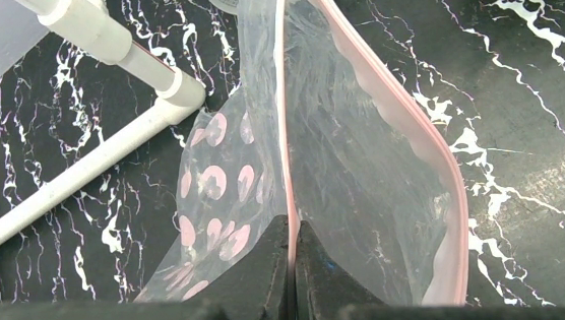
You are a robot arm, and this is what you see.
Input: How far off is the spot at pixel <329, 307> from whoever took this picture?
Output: roughly 2.9 inches
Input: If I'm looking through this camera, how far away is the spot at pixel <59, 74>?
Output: roughly 23.8 inches
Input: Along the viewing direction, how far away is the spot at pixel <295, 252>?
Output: roughly 4.4 inches
